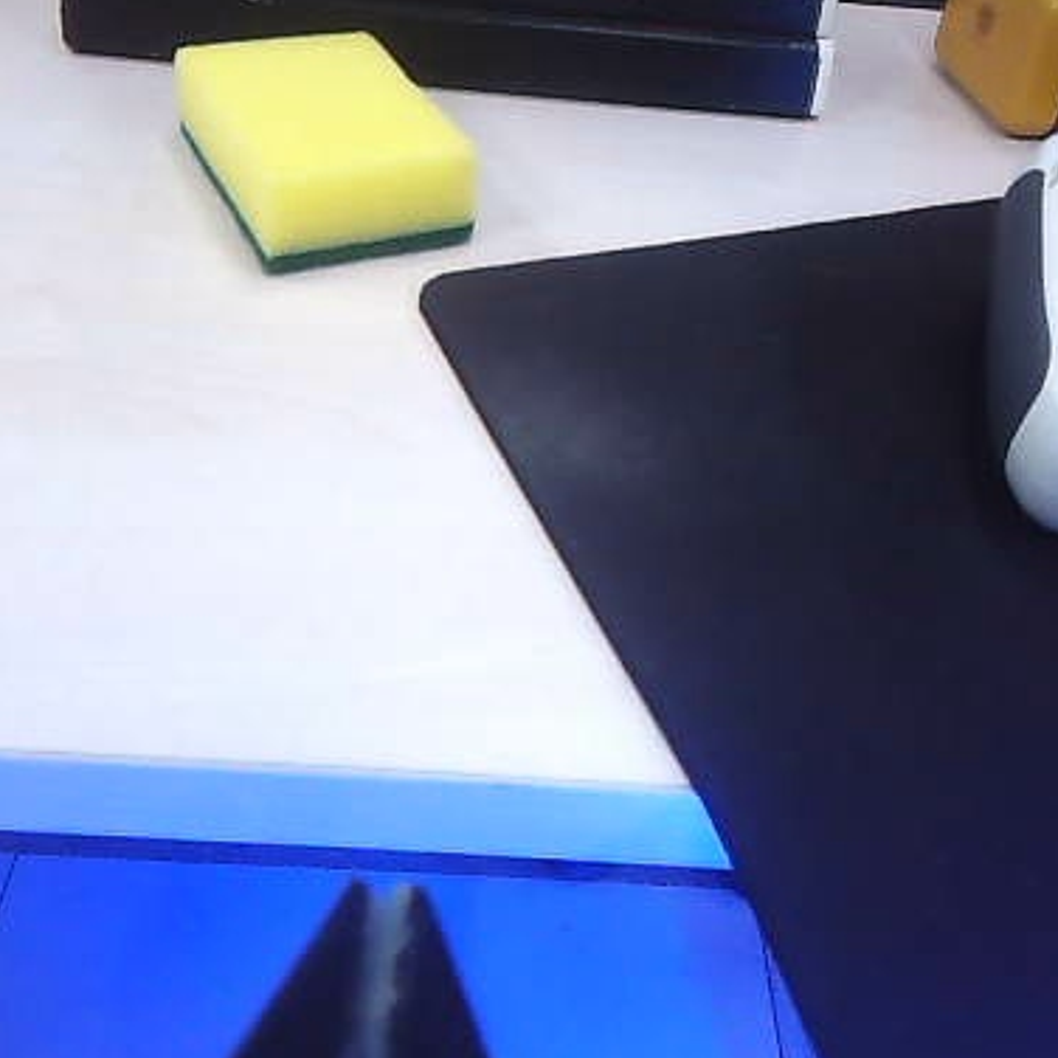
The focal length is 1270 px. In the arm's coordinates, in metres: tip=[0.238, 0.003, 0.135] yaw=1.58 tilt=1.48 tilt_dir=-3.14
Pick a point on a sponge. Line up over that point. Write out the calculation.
Sponge: at (333, 158)
Where the gripper would land: below the picture
Gap right in the picture ≈ -0.043 m
Gap up in the picture ≈ 0.297 m
Picture right, in the arm's axes = (cos(yaw), sin(yaw)) = (cos(1.58), sin(1.58)) = (-0.009, 1.000)
Picture up, in the arm's axes = (-sin(yaw), cos(yaw)) = (-1.000, -0.009)
Move = gap right × picture right + gap up × picture up = -0.043 × (-0.009, 1.000) + 0.297 × (-1.000, -0.009) = (-0.297, -0.046) m
New position = tip + move = (0.238, 0.003) + (-0.297, -0.046) = (-0.059, -0.043) m
Length of the move = √((-0.297)² + (-0.046)²) = 0.301 m
Lined up already (within 0.02 m)? 0.301 ≥ 0.02, so no
